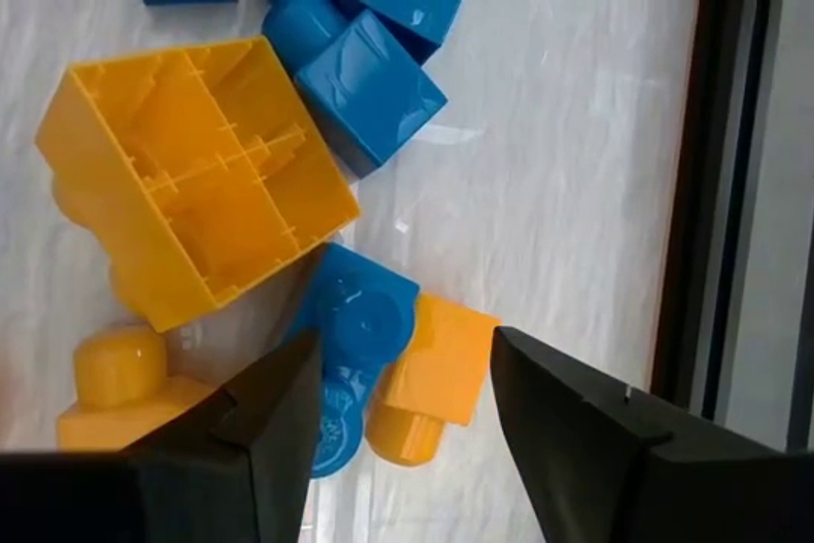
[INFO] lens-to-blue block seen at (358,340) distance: 13.4 centimetres
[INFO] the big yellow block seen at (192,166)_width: 7.6 centimetres
